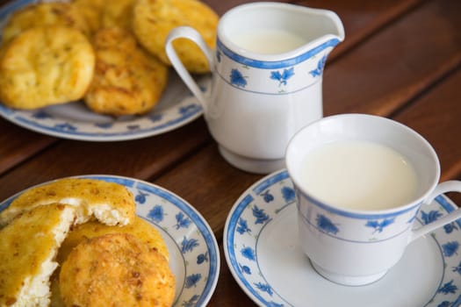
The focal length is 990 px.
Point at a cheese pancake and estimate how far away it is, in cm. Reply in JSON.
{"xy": [104, 229], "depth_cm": 56.4}
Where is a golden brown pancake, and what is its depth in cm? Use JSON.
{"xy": [124, 75], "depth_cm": 69.4}
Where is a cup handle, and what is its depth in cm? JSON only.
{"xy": [179, 63], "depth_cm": 65.3}
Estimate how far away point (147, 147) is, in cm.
67.4
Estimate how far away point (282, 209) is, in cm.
61.2
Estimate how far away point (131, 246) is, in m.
0.534
